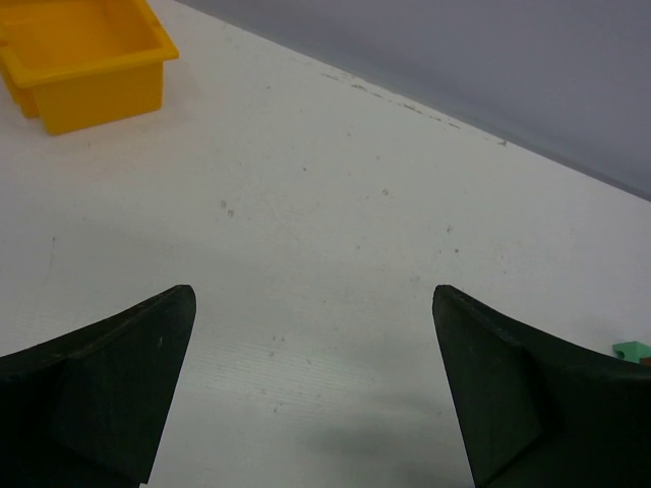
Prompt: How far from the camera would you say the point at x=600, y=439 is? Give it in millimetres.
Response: Roughly 61mm

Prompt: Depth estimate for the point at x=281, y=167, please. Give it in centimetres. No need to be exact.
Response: Roughly 42cm

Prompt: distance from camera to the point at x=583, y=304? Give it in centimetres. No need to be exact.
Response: Roughly 52cm

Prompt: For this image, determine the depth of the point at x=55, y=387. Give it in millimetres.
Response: Roughly 74mm

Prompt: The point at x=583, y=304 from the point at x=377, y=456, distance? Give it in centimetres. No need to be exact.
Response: Roughly 36cm

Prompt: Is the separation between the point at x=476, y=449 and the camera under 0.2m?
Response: Yes

